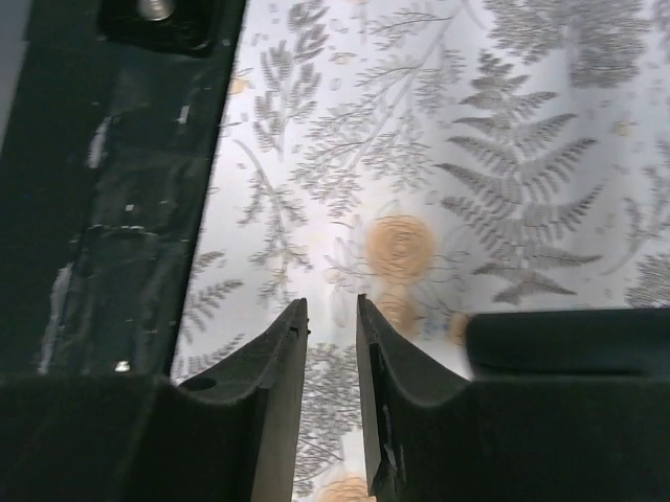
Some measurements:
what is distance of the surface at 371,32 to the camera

Approximately 25.3 centimeters.

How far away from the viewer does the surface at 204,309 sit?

Approximately 22.8 centimeters.

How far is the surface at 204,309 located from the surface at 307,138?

Approximately 11.4 centimeters.

